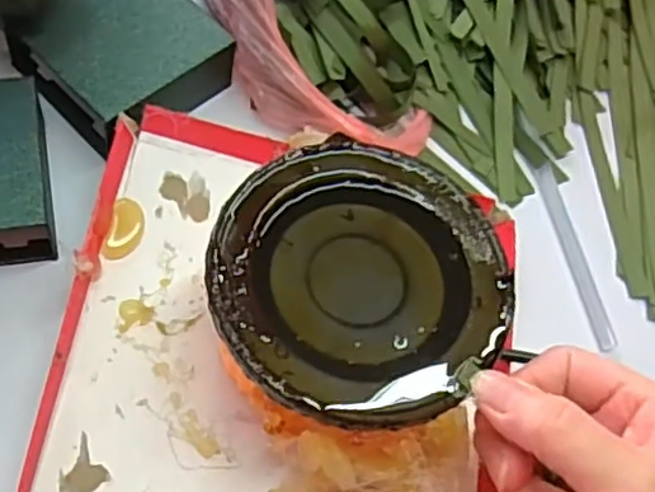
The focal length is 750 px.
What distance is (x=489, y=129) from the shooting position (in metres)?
0.444

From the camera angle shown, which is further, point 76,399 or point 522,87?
point 522,87

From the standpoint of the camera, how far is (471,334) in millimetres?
290

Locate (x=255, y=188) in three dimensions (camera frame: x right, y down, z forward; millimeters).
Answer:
(-29, -23, 297)

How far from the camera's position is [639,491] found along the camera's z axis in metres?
0.240

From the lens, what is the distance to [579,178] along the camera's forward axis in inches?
17.35

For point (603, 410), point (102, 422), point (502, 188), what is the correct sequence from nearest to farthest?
point (603, 410), point (102, 422), point (502, 188)

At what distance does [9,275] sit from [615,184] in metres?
0.331

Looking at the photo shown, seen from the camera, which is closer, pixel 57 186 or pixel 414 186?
pixel 414 186

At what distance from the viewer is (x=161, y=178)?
14.53 inches

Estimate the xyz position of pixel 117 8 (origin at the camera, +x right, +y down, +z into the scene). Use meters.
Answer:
(-0.115, -0.130, 0.400)

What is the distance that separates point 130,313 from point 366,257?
0.114 meters

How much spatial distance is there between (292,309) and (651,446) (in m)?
0.129

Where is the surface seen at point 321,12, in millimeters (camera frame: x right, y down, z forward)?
(-5, -127, 417)

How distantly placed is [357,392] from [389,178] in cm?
9.2

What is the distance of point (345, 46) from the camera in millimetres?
418

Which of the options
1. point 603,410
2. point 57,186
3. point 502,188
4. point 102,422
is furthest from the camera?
point 502,188

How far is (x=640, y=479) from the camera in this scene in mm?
242

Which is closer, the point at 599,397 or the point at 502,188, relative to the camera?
the point at 599,397

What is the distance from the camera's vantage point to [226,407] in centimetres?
32.9

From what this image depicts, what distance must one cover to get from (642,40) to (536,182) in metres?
0.134

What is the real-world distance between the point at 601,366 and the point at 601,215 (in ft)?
0.533

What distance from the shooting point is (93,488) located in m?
0.301
